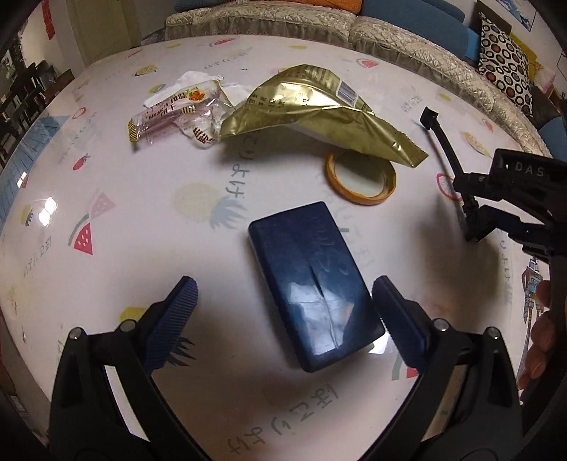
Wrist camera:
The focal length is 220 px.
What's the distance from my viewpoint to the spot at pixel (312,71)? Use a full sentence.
Along the camera's viewing axis, the spot at pixel (312,71) is 154 millimetres out.
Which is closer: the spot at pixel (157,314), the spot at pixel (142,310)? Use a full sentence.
The nearer to the camera, of the spot at pixel (157,314) and the spot at pixel (142,310), is the spot at pixel (157,314).
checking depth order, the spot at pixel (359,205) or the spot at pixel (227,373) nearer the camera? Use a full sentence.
Between the spot at pixel (359,205) and the spot at pixel (227,373), the one more in the foreground is the spot at pixel (227,373).
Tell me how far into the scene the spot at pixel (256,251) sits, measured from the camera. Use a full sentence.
The distance between the camera and the spot at pixel (256,251) comes out to 119 millimetres.
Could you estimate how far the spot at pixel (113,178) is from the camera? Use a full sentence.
The range from the camera to the spot at pixel (113,178) is 158 millimetres.
